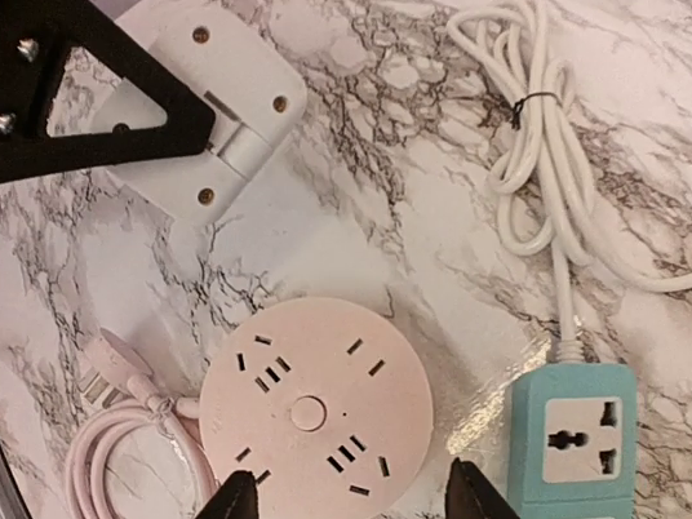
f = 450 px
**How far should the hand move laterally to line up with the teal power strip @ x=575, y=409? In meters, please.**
Right by 0.090 m.

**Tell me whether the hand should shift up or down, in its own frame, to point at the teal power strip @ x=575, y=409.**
Down.

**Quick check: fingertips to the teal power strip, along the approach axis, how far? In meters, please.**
0.051 m.

